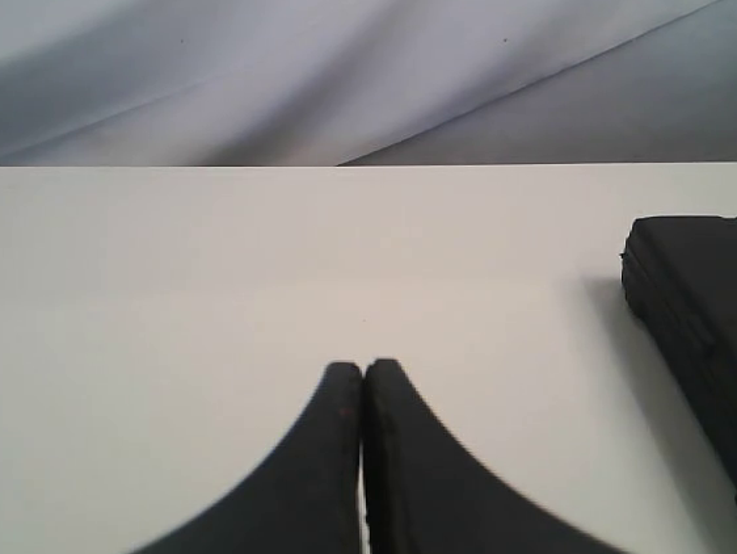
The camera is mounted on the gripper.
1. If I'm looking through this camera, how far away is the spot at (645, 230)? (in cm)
45.1 centimeters
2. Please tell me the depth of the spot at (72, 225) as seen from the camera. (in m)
0.576 meters
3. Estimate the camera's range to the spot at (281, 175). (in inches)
26.2 inches
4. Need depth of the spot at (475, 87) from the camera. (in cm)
89.5 centimeters
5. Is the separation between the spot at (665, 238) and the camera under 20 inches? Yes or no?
yes
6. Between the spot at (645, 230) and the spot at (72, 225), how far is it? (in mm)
473 millimeters
